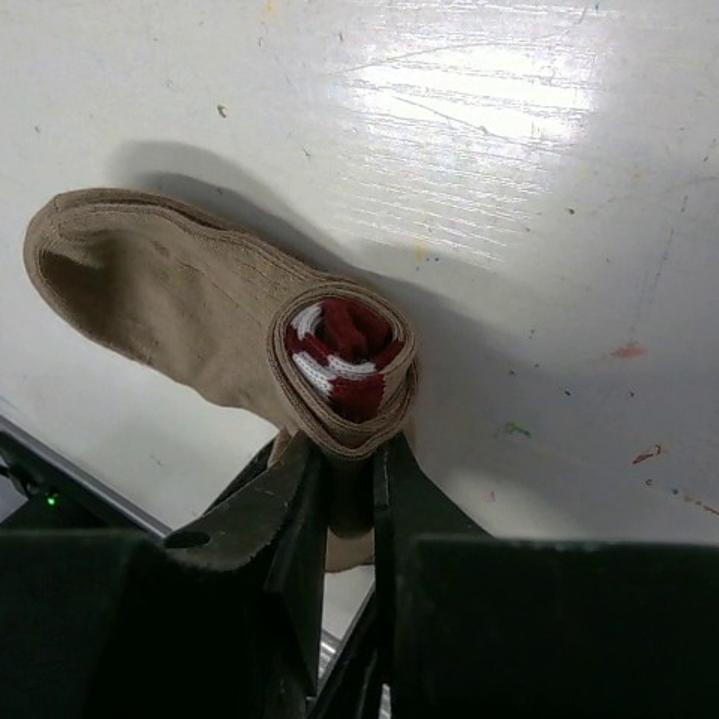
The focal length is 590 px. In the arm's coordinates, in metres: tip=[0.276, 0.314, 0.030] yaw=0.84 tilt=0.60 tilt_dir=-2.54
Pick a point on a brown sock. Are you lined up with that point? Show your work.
Brown sock: at (165, 283)
Where the gripper would land if it went straight down: (395, 385)
Error right in the image ≈ -0.078 m
Error up in the image ≈ 0.009 m
Image right, in the arm's axes = (cos(yaw), sin(yaw)) = (cos(0.84), sin(0.84)) = (0.667, 0.745)
Image up, in the arm's axes = (-sin(yaw), cos(yaw)) = (-0.745, 0.667)
Move = error right · image right + error up · image up = -0.078 · (0.667, 0.745) + 0.009 · (-0.745, 0.667) = (-0.059, -0.052) m
New position = tip + move = (0.276, 0.314) + (-0.059, -0.052) = (0.217, 0.262) m
Length of the move = √((-0.059)² + (-0.052)²) = 0.079 m
Lined up (within 0.02 m)? 0.079 ≥ 0.02, so no
